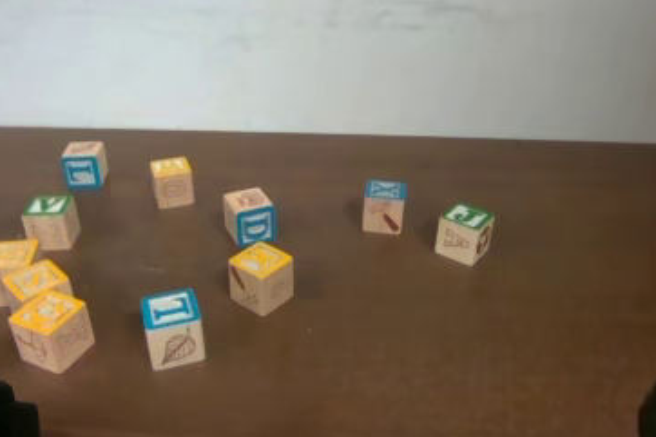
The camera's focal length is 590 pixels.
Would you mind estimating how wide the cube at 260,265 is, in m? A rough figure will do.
0.04 m
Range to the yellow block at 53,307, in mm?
334 mm
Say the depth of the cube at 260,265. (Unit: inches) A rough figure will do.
15 in
